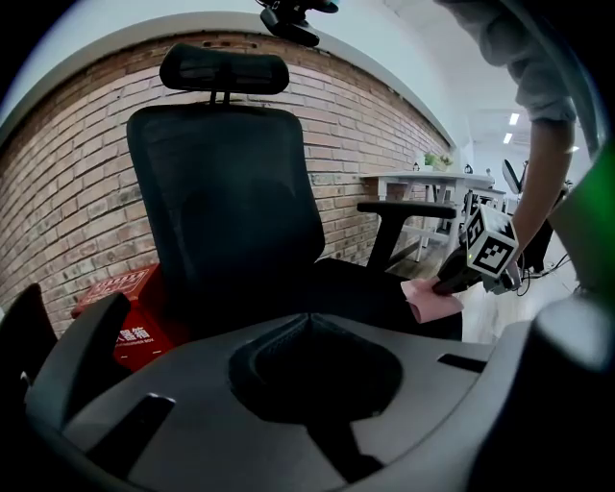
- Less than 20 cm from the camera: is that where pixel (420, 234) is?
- No.
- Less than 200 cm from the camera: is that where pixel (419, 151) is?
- Yes.
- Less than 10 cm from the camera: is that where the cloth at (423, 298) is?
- No.
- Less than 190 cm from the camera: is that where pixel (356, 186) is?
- Yes.
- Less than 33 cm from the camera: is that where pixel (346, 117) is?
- No.
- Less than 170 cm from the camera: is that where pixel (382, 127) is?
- Yes.
